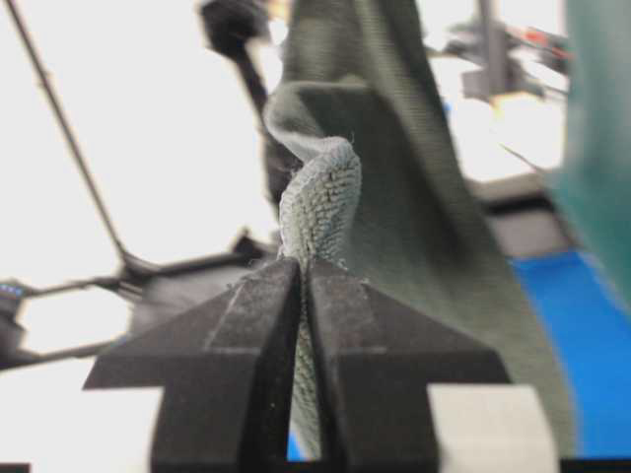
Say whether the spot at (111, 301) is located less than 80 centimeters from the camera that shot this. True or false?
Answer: False
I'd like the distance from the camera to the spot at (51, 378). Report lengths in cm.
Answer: 85.0
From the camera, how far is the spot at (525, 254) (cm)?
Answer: 89.0
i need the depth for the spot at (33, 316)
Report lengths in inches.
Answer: 38.5
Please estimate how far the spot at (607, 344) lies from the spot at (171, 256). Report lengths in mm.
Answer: 675
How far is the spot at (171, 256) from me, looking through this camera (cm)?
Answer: 107.4
